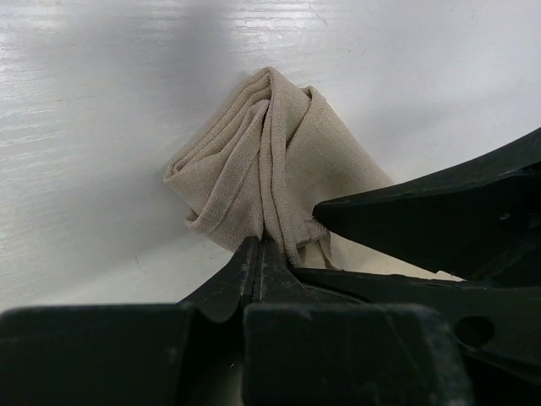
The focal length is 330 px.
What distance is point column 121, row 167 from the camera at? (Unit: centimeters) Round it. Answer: 14 centimeters.
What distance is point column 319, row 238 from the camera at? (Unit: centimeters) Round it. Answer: 16 centimeters.
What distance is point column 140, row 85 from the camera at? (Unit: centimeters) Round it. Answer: 13 centimeters.
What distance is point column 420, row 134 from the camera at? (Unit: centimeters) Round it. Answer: 22 centimeters.
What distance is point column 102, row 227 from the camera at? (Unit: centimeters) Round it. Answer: 14 centimeters.
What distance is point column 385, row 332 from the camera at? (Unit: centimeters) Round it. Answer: 3 centimeters.
